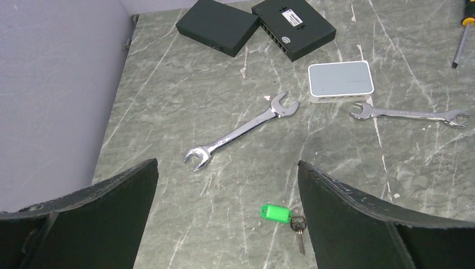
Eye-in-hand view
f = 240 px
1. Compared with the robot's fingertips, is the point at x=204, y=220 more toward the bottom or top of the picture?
bottom
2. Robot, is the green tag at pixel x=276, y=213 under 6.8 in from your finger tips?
nope
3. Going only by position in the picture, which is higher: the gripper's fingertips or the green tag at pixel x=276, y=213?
the gripper's fingertips
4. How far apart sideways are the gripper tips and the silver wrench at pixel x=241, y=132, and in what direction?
0.5 in right
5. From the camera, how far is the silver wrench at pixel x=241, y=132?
16.9 in
